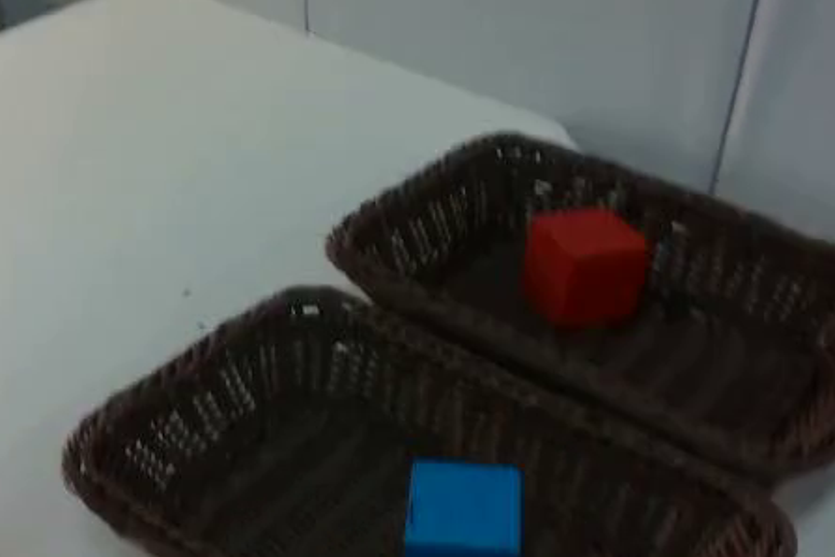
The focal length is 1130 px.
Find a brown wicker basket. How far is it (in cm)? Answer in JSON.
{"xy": [766, 348], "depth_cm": 64.3}
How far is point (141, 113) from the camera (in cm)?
92.3
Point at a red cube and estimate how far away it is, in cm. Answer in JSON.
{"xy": [583, 258], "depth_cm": 62.4}
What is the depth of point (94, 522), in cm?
57.3
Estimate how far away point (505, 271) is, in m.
0.708
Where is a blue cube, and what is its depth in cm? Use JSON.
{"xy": [462, 531], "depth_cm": 48.2}
